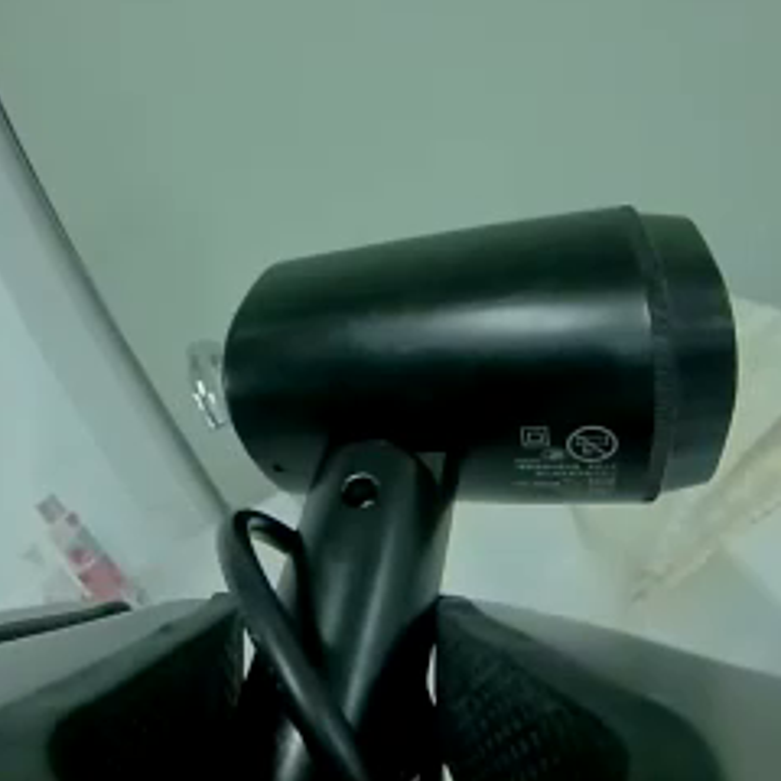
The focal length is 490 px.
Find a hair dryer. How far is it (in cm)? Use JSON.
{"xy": [476, 359], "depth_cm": 11.4}
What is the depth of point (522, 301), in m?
0.11
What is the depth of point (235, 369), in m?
0.13
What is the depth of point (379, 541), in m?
0.11
